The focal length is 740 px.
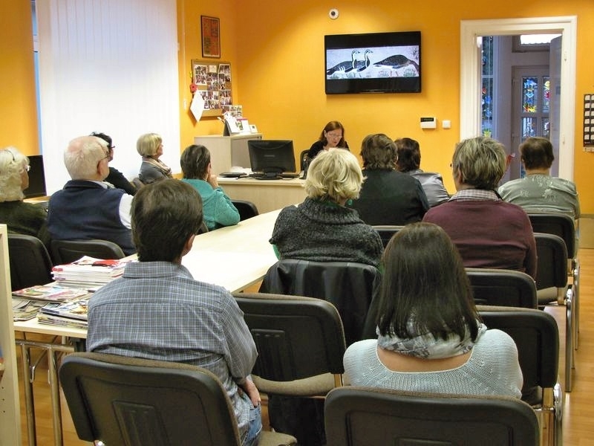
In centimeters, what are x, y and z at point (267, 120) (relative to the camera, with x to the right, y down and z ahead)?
(-36, -127, 918)

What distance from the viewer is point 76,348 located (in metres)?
2.54

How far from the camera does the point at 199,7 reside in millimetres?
8172

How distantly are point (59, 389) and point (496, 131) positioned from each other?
9.95m

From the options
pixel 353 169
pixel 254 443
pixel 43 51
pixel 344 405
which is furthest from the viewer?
pixel 43 51

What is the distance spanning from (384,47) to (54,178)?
4116 millimetres

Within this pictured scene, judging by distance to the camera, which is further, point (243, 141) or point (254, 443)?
point (243, 141)

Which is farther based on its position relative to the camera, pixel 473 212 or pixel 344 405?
pixel 473 212

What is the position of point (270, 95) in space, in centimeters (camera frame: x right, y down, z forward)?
(-33, -157, 911)

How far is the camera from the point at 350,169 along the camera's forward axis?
3.04m

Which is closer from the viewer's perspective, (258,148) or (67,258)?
(67,258)

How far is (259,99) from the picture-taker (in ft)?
30.1

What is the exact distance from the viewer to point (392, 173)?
13.8ft

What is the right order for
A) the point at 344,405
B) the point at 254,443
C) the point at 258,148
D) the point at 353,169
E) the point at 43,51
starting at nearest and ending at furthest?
the point at 344,405, the point at 254,443, the point at 353,169, the point at 43,51, the point at 258,148

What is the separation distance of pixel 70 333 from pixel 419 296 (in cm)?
126

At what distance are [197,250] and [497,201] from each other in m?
1.48

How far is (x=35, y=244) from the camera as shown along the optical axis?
363 centimetres

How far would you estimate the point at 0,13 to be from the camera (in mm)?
5574

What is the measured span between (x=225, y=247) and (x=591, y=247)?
5147mm

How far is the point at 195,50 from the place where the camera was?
320 inches

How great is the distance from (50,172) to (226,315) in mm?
4623

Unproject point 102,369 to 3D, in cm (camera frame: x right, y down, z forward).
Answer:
(-44, 33, 167)

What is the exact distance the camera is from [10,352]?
2.36 m
